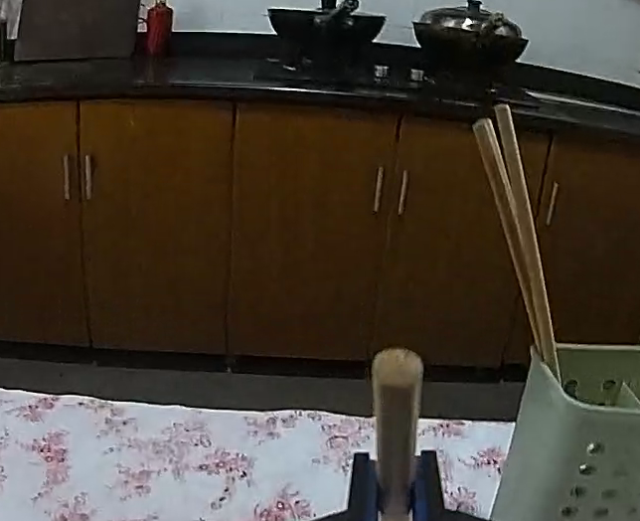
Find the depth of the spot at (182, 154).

140 centimeters.

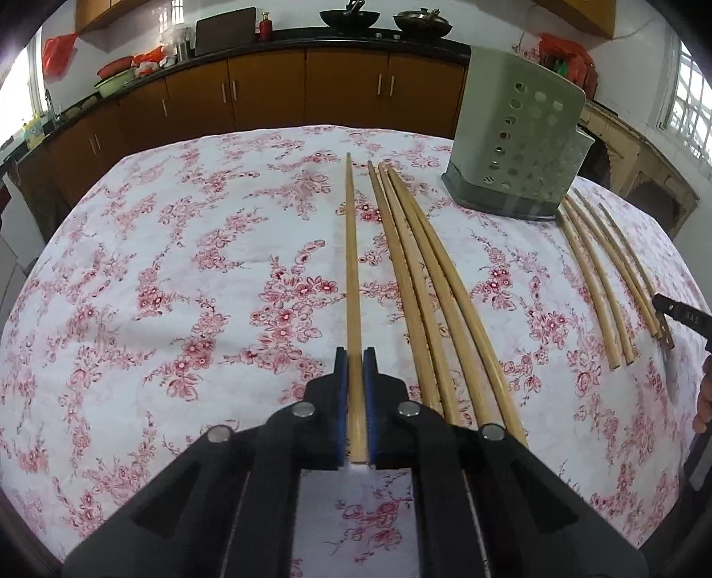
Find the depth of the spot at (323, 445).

7 centimeters.

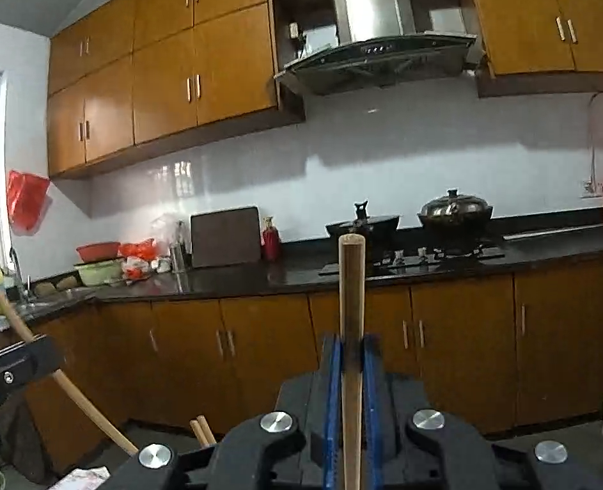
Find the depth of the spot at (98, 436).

164 centimeters.

